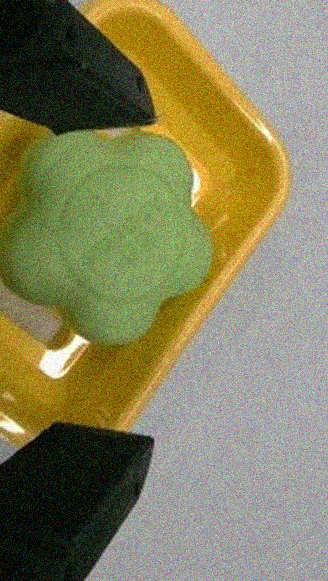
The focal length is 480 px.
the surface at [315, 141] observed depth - 217 mm
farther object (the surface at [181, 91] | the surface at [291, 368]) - The surface at [291, 368]
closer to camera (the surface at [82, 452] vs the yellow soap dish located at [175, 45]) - The surface at [82, 452]
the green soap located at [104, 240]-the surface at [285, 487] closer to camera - The green soap located at [104, 240]
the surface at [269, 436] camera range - 225 mm
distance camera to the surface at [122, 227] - 130 mm
